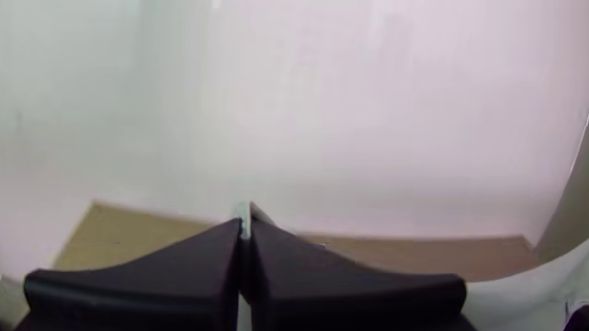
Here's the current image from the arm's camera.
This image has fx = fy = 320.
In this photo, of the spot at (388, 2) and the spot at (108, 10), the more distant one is the spot at (388, 2).
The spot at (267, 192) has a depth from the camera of 25.2 inches.
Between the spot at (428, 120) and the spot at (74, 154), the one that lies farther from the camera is the spot at (428, 120).
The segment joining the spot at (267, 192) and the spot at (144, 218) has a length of 10.0 inches.
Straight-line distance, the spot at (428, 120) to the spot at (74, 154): 29.4 inches.
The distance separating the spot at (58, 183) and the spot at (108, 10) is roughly 15.5 inches.
